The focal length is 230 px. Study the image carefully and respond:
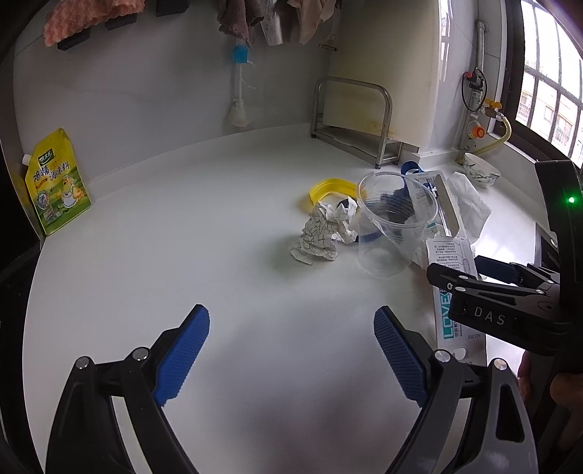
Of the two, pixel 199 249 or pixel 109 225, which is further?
pixel 109 225

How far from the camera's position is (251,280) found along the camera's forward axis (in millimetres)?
215

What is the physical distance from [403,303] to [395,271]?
0.037 metres

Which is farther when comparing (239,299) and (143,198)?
(143,198)

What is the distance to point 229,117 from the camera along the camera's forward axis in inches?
16.56

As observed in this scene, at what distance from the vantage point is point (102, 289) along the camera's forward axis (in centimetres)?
18.8

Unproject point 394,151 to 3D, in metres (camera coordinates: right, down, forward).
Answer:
(0.223, -0.189, 0.442)

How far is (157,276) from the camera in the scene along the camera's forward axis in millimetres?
210

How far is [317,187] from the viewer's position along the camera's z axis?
0.318 m

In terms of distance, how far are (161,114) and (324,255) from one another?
39.3 centimetres

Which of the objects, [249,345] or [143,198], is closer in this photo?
[249,345]

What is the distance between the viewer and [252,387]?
139 millimetres

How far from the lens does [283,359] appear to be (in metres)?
0.158

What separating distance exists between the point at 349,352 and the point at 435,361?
4.36 inches

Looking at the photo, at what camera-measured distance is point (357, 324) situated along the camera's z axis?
182 millimetres

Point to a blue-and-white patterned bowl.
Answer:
(481, 168)

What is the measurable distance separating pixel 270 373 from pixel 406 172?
27.9 cm

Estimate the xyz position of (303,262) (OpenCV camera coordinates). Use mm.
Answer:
(13, 26, 235)

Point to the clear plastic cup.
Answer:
(392, 227)
